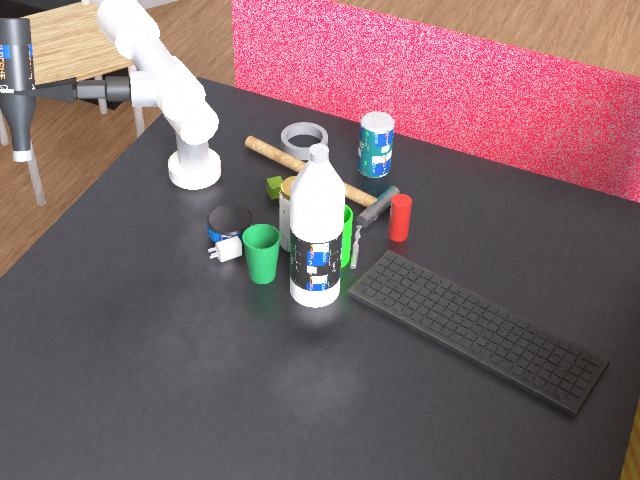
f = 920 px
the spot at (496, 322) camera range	1.56 meters
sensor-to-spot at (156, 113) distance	3.49 meters
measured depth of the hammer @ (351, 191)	1.78 meters
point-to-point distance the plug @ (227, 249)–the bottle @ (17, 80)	0.45 meters
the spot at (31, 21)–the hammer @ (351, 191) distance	1.77 meters
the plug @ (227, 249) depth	1.65 meters
